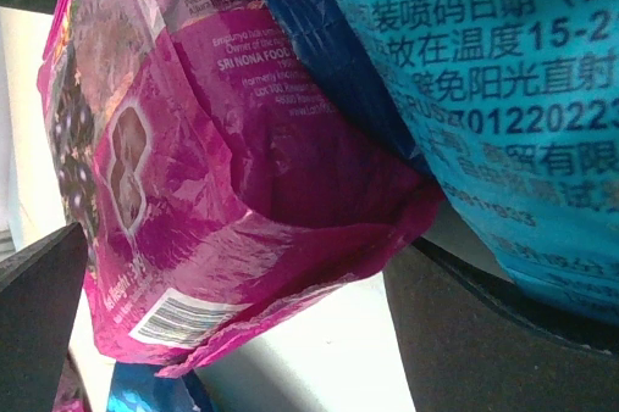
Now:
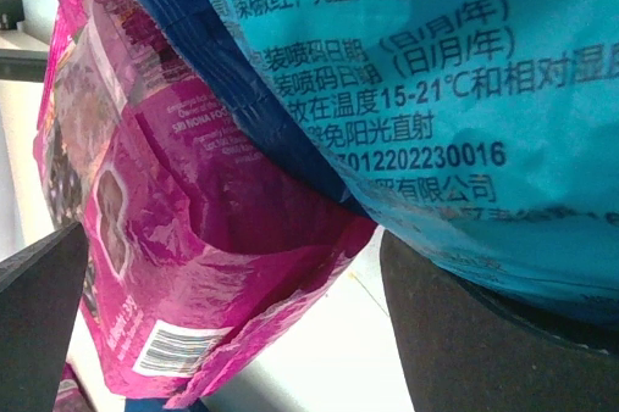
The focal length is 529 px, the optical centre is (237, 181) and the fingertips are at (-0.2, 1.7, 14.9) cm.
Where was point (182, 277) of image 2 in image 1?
[210, 244]
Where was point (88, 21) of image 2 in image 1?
out of view
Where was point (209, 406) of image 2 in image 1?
[202, 377]
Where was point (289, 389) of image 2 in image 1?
[295, 368]
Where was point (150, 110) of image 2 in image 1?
[192, 40]
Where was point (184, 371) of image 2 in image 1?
[187, 342]
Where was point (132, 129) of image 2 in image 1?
[167, 61]
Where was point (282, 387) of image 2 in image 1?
[287, 365]
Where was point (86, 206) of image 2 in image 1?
[97, 147]
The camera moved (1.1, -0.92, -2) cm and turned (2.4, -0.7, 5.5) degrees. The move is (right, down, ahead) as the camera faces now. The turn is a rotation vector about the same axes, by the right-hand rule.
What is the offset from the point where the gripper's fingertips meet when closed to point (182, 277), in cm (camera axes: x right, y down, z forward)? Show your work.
Same point in image 1: (210, 244)
Lens distortion: small
With the camera's turn undone = (210, 244) rotated by (-2.4, 0.7, -5.5) degrees = (224, 269)
Shift in x = 224 - 182 = 42 px
Pixels from centre = 224 - 237 = -13 px
Depth = (focal length · move right - pixels from centre · move ahead) / shift = (529 · 1.1 - (-13) · (-2)) / 42 = (581.9 - 26) / 42 = 555.9 / 42 = 13.2 cm
Right of the camera = (x - centre x) · depth / focal length = (182 - 237) · 13.2 / 529 = -1.4 cm
Down from the camera = (y - centre y) · depth / focal length = (277 - 181) · 13.2 / 529 = 2.4 cm
Offset = (right, down, depth) - fingertips = (-1.4, 2.4, 13.2) - (-0.2, 1.7, 14.9) = (-1.2, 0.7, -1.7) cm
Between the fingers? yes
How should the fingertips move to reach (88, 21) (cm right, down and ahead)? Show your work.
Same point in image 1: out of view, so can't triangulate
Estimated depth ≈ 16.1 cm
Right of the camera = (x - centre x) · depth / focal length = (88 - 237) · 16.1 / 529 = -4.5 cm
Down from the camera = (y - centre y) · depth / focal length = (21 - 181) · 16.1 / 529 = -4.9 cm
Offset = (right, down, depth) - fingertips = (-4.5, -4.9, 16.1) - (-0.2, 1.7, 14.9) = (-4.3, -6.6, 1.2) cm
Between the fingers? no
